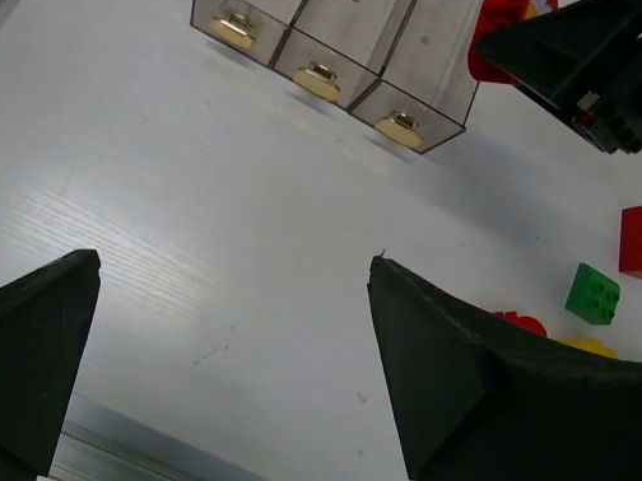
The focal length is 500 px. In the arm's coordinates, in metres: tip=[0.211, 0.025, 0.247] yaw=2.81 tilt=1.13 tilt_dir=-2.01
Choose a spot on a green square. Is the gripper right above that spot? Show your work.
Green square: pixel (595, 295)
Spot straight below the gripper: (174, 305)
Offset right in the picture ~ 0.363 m
Offset up in the picture ~ 0.012 m
Picture right, in the arm's axes = (cos(yaw), sin(yaw)) = (cos(2.81), sin(2.81)) = (-0.946, 0.326)
Picture up, in the arm's axes = (-sin(yaw), cos(yaw)) = (-0.326, -0.946)
Move = offset right * picture right + offset up * picture up = 0.363 * (-0.946, 0.326) + 0.012 * (-0.326, -0.946) = (-0.347, 0.107) m
New position = tip + move = (0.211, 0.025) + (-0.347, 0.107) = (-0.136, 0.132) m
Distance to move = sqrt((-0.347)**2 + 0.107**2) = 0.363 m
Lined up (within 0.02 m)? 0.363 >= 0.02, so no
